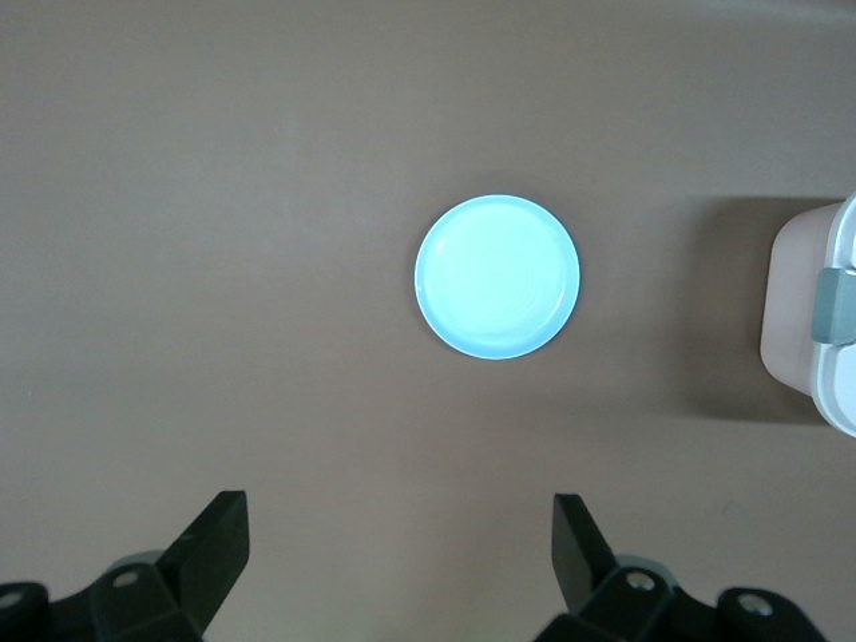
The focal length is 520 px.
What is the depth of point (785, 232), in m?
0.551
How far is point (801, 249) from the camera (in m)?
0.509
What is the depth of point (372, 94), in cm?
59.1
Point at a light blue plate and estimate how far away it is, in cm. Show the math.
Position in the image: (498, 261)
Opposite edges: (415, 277), (579, 277)
Size in the image = 579 - 415 = 164 px
Actual size ≈ 18.7 cm
Distance = focal length × actual size / size in the image = 520 × 18.7 / 164 = 59.3 cm
